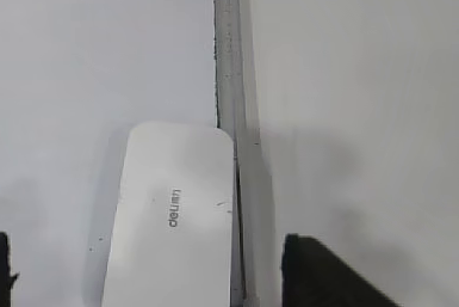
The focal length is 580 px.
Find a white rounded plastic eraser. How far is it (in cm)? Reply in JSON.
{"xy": [169, 235], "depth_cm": 29.7}
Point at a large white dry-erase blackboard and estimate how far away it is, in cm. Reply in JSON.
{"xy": [233, 68], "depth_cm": 41.9}
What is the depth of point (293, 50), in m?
0.435
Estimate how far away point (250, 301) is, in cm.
30.5
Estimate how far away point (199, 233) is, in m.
0.298
